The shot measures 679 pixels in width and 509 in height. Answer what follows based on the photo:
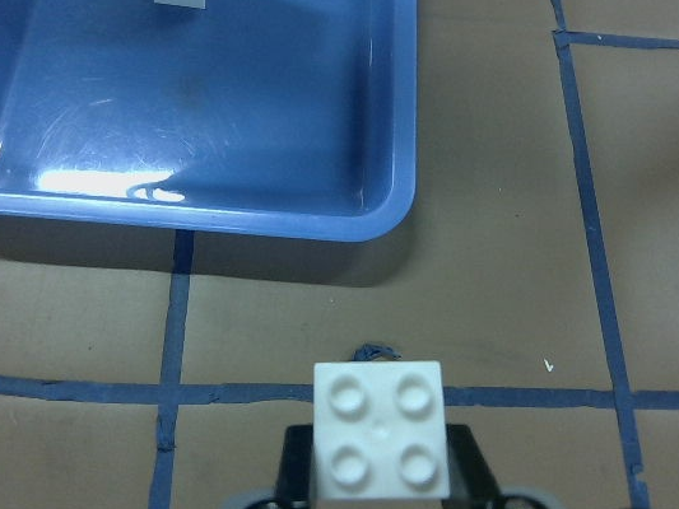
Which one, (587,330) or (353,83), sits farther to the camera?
(353,83)

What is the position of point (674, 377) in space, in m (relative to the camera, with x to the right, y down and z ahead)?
(0.185, 0.068, 0.328)

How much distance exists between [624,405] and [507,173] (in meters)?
0.147

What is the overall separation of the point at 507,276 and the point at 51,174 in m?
0.266

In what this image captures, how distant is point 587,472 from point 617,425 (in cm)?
3.1

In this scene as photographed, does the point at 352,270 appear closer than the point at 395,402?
No

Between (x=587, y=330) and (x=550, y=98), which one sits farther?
(x=550, y=98)

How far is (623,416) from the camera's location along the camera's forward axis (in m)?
0.318

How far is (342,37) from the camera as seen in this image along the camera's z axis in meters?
0.387

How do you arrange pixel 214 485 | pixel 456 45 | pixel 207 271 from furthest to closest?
pixel 456 45 → pixel 207 271 → pixel 214 485

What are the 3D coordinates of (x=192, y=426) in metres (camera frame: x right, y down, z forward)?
(-0.073, 0.086, 0.296)

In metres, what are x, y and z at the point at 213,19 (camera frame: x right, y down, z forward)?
(-0.082, -0.153, 0.383)

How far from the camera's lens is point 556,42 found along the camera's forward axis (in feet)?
1.323

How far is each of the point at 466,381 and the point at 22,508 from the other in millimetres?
226

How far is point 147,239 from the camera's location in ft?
1.073

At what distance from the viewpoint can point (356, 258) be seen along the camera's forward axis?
0.335 m

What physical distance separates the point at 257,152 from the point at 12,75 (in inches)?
6.17

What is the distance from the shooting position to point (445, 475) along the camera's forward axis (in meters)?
0.140

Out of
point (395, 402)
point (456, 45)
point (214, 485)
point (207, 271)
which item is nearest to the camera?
point (395, 402)

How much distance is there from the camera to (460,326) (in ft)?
1.072

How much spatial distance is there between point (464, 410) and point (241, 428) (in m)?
0.115

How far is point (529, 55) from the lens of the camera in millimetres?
398

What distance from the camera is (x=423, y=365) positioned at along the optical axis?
149 mm
